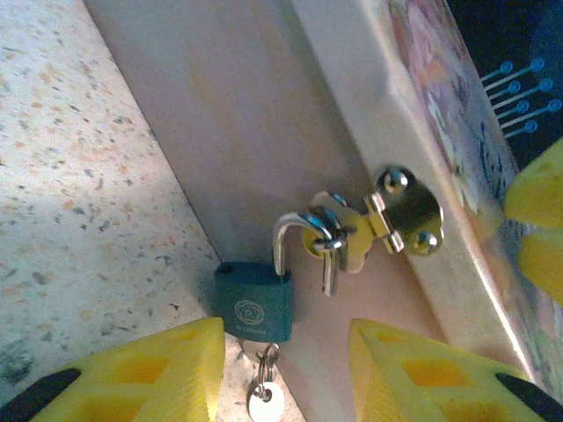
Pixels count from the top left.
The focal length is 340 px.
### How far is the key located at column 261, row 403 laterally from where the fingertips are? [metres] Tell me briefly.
Just about 0.009 metres to the left.

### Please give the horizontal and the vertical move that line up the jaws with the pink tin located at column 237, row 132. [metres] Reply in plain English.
Needs 0.015 metres to the left and 0.046 metres up to point at the pink tin located at column 237, row 132.

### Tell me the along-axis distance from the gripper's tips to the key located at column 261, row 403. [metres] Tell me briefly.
Looks like 0.012 metres.

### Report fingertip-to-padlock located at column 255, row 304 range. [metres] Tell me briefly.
About 0.018 metres from the padlock located at column 255, row 304.

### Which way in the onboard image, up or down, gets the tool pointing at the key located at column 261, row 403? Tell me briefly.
Direction: down.

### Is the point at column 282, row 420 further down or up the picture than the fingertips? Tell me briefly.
In the picture, the point at column 282, row 420 appears further down.

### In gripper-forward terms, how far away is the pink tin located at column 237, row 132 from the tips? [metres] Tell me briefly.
Still 0.038 metres.

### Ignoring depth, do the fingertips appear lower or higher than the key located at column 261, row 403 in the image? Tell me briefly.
The fingertips are higher in the image.

